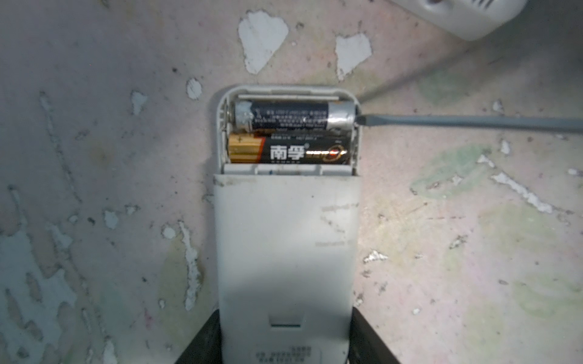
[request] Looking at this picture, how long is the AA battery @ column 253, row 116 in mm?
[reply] 44 mm
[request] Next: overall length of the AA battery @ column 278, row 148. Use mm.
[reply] 43 mm
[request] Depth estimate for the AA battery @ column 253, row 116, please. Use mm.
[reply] 72 mm
